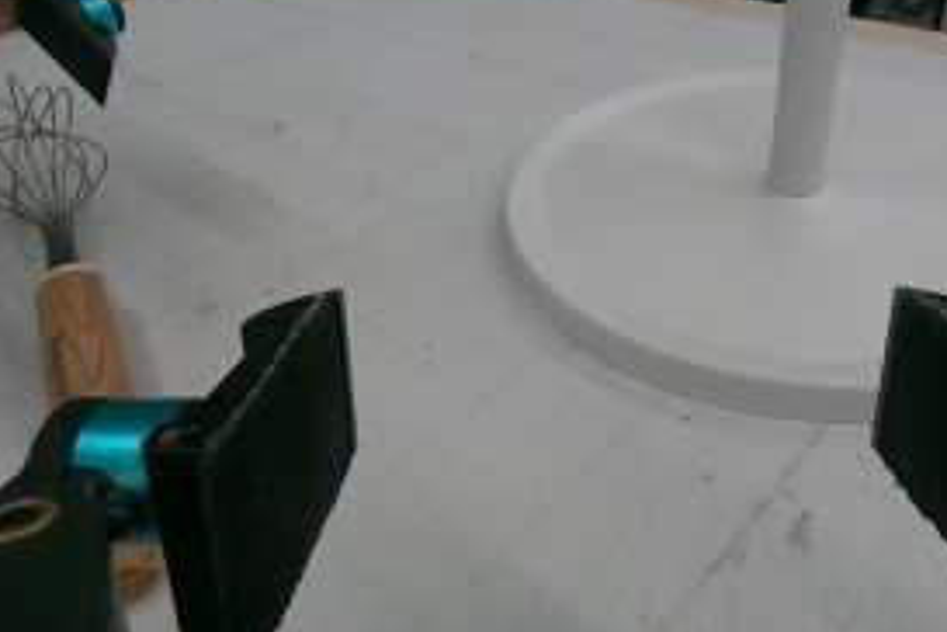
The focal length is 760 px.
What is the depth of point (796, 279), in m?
0.226
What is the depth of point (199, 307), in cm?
25.9
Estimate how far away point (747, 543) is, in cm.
17.0
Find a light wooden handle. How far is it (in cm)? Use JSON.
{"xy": [84, 366], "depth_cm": 20.5}
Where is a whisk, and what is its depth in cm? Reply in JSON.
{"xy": [26, 168], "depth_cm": 35.8}
